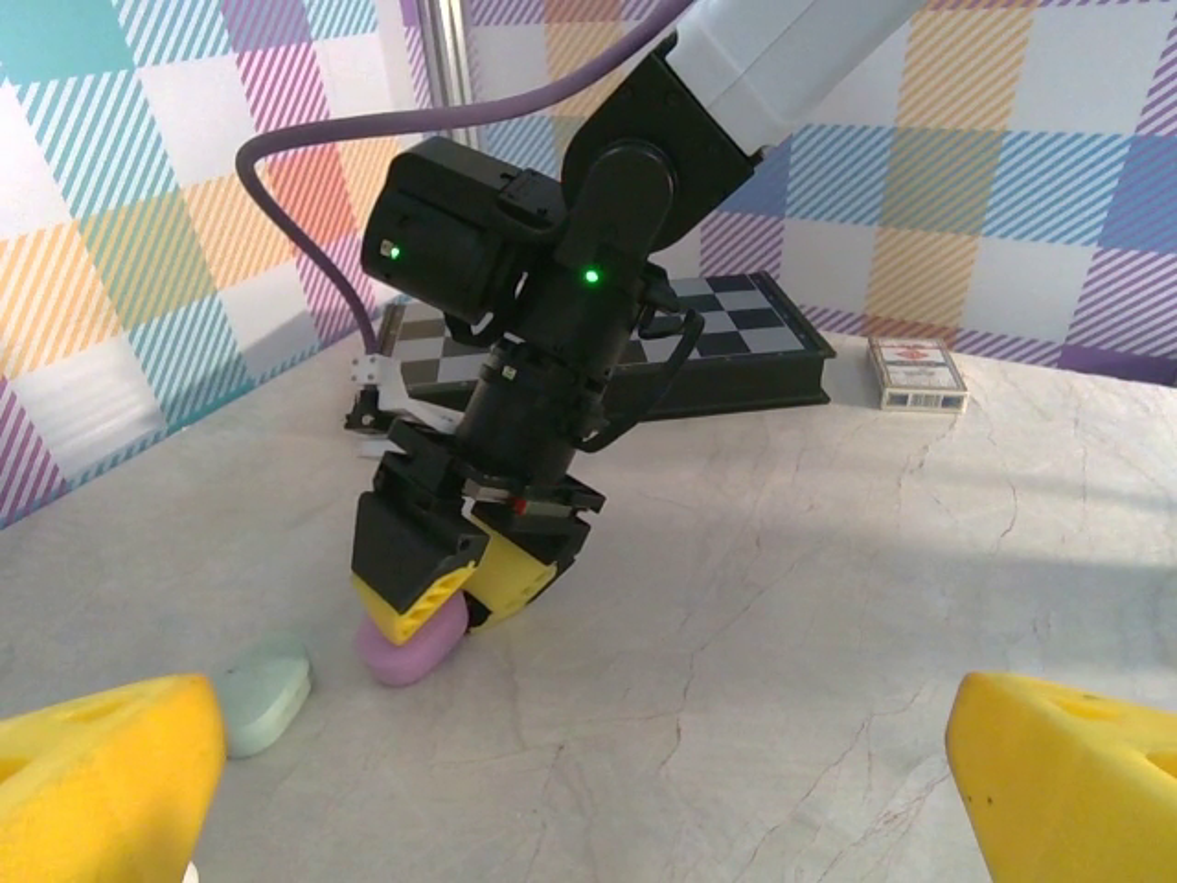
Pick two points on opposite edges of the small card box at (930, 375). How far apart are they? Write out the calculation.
True size ≈ 6.0 cm
Edges: (876, 372), (960, 377)
Apparent size = sqrt((960 - 876)^2 + (377 - 372)^2) = 84 px
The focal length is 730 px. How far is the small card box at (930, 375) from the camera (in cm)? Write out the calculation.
Distance = focal length * true size / apparent size = 730 * 6.0 / 84 = 52.1 cm
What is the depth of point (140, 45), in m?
0.532
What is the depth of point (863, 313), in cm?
72.1
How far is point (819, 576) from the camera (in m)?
0.405
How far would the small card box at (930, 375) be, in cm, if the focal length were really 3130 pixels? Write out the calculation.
Distance = focal length * true size / apparent size = 3130 * 6.0 / 84 = 223.6 cm
